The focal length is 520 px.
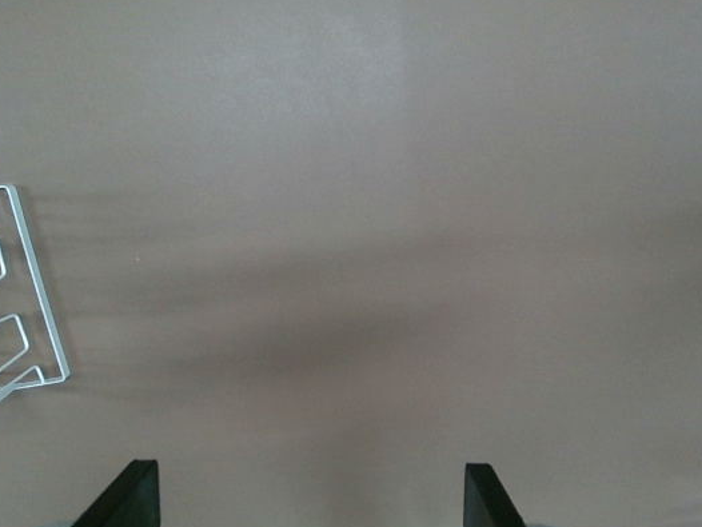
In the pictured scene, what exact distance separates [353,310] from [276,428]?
0.600 feet

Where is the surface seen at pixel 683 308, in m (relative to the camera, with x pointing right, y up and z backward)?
(0.425, -0.058, -0.656)

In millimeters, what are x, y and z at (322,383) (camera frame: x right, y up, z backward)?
(-36, -149, -637)

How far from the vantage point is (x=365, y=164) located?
0.578 metres

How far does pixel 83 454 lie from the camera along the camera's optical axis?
24.89 inches

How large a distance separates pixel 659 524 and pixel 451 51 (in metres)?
0.718

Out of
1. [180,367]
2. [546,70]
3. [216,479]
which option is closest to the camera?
[546,70]

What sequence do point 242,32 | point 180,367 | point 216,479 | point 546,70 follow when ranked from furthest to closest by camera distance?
point 216,479 > point 180,367 > point 546,70 > point 242,32

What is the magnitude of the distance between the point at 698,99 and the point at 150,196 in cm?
62.9

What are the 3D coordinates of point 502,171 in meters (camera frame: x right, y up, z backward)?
(0.173, 0.105, -0.594)

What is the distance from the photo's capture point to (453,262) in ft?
2.016

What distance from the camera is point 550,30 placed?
0.562m

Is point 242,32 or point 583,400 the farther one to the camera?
point 583,400

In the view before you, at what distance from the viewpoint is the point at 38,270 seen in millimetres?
574

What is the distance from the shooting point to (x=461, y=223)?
1.982 ft

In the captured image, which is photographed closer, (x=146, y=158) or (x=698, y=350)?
(x=146, y=158)

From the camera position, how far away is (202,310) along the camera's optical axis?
1.973 ft

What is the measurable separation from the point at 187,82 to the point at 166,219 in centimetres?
14.8

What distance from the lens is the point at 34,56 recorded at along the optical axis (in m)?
0.523

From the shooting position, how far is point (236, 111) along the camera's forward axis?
0.553m

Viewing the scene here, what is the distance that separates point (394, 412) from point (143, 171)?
1.360 feet

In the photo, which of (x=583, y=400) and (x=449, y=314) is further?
(x=583, y=400)

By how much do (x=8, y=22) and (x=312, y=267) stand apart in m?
0.395
